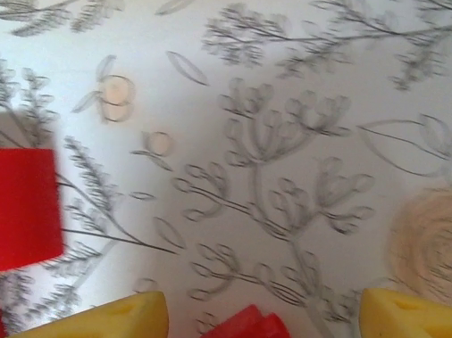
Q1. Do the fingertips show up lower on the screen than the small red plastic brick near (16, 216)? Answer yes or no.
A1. Yes.

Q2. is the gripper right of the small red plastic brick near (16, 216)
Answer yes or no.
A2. Yes.

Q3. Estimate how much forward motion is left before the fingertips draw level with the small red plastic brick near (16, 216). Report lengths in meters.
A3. About 0.009 m.

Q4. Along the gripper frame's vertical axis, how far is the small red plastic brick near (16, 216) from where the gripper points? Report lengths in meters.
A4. Up by 0.023 m.

